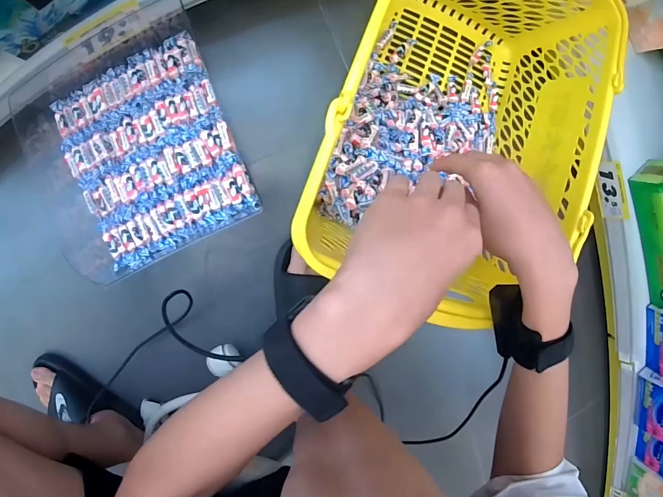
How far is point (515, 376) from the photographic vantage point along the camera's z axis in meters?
0.315

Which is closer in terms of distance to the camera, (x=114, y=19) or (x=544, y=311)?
(x=544, y=311)

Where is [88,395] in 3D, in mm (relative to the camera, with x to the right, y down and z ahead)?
(-398, 231, 505)

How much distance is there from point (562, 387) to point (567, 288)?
0.322 ft

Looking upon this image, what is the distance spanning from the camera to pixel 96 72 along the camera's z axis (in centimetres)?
42.8

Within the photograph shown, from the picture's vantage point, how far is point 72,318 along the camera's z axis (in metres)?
0.493

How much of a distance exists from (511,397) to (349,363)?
20.8cm

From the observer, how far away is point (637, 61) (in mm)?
471

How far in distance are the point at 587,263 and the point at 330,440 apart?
26.97 inches

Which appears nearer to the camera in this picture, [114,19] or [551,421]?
[551,421]

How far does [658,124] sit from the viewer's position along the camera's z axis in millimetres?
487

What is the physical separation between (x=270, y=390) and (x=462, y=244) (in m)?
0.151

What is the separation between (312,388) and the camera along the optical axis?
20.6cm

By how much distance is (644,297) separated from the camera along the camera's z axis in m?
0.549

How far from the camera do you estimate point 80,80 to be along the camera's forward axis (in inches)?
16.68

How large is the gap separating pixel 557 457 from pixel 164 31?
69.3 centimetres

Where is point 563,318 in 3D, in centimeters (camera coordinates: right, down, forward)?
(19.4, 5.7, 28.0)

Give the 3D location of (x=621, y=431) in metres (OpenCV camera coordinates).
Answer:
(0.695, 0.434, 0.659)

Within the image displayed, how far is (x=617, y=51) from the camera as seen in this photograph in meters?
0.338

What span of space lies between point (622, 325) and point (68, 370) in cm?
98.9
